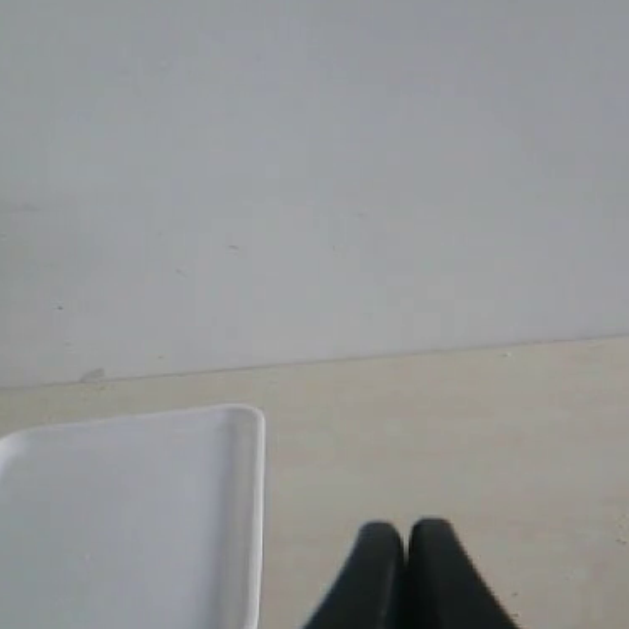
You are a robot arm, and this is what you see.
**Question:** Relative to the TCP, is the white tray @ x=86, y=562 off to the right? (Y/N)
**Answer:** N

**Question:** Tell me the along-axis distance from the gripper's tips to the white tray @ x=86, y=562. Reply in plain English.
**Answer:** Along the tool axis, the white tray @ x=86, y=562 sits beyond the tool tip by 29.9 centimeters.

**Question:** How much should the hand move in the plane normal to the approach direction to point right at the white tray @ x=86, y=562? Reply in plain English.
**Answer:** The alignment correction needed for the white tray @ x=86, y=562 in the gripper's own frame is 17.7 centimeters left and 19.8 centimeters down.

